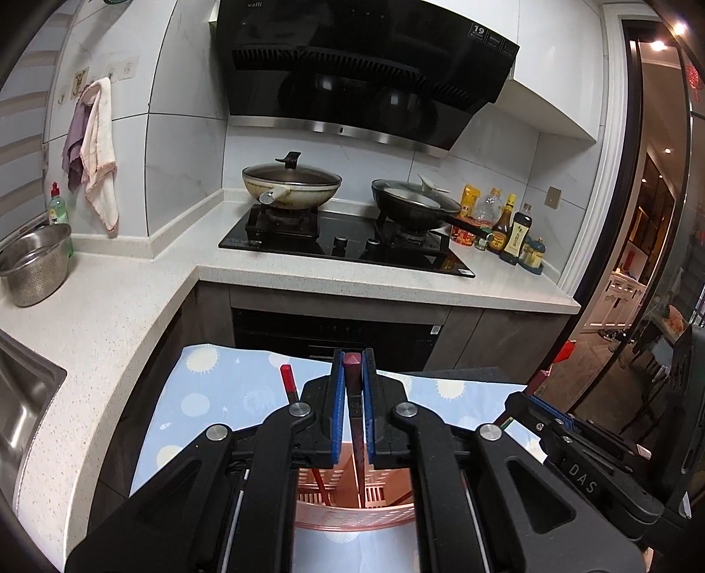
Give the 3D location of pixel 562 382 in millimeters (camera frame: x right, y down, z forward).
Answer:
(1620, 747, 1536)

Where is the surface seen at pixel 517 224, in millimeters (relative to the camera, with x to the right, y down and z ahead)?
(681, -254, 955)

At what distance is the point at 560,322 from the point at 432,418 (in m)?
1.139

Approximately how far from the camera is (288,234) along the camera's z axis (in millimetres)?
789

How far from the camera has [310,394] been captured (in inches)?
3.57

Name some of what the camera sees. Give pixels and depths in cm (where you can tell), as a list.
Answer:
- black pan (413, 205): 78.1 cm
- pink slotted utensil basket (353, 516): 17.1 cm
- dark red chopstick (353, 386): 11.4 cm
- bright red chopstick (287, 386): 18.4 cm
- lidded wok (291, 183): 68.9 cm
- steel colander (33, 265)

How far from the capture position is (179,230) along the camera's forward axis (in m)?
0.669

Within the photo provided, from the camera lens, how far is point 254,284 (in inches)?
23.91

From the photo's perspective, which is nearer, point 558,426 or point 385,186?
point 558,426

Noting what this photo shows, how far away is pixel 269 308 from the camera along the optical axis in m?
0.662

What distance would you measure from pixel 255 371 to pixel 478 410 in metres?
0.403

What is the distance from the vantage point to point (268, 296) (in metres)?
0.641

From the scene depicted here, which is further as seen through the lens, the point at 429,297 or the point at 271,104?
the point at 271,104

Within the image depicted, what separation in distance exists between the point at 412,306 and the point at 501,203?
2.600ft

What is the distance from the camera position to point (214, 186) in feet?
3.034

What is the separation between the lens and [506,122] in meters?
0.979

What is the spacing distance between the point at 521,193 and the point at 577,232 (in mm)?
438

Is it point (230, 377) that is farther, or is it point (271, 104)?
point (271, 104)
